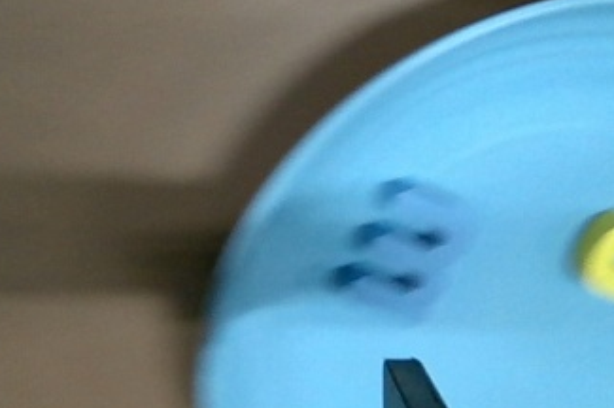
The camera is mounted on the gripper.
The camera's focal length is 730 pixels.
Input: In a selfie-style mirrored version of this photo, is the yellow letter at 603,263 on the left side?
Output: Yes
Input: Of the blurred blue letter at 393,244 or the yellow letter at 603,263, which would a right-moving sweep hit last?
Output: The yellow letter
